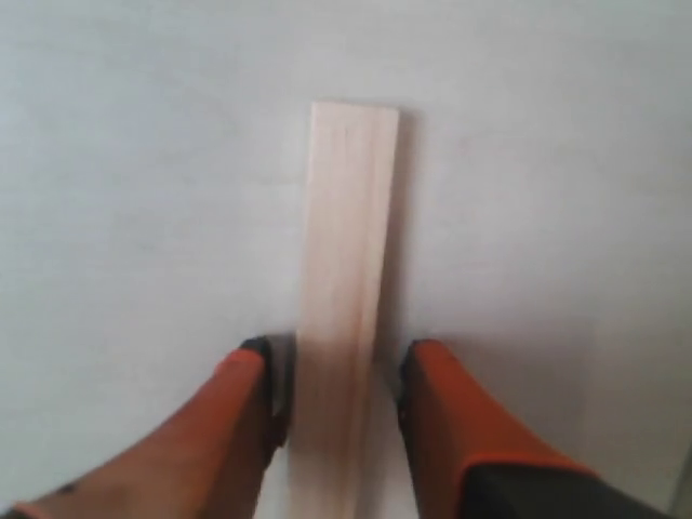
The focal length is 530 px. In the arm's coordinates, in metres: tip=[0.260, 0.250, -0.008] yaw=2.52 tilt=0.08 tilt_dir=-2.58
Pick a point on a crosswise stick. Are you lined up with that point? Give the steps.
Crosswise stick: at (354, 137)
Going straight down, the gripper lands at: (342, 378)
Gap right in the image ≈ 0.001 m
Gap up in the image ≈ 0.054 m
Image right, in the arm's axes = (cos(yaw), sin(yaw)) = (cos(2.52), sin(2.52)) = (-0.813, 0.582)
Image up, in the arm's axes = (-sin(yaw), cos(yaw)) = (-0.582, -0.813)
Move = gap right × image right + gap up × image up = 0.001 × (-0.813, 0.582) + 0.054 × (-0.582, -0.813) = (-0.032, -0.043) m
Goal = tip + move = (0.260, 0.250) + (-0.032, -0.043) = (0.228, 0.207) m
Length of the move = √((-0.032)² + (-0.043)²) = 0.054 m
Lined up (within 0.02 m)? 0.054 ≥ 0.02, so no
